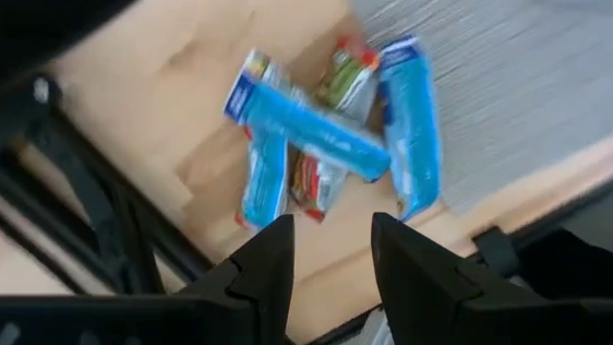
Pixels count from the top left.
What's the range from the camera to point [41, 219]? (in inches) 11.3
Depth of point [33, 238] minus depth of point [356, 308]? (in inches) -2.4
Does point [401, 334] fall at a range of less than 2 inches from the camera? no
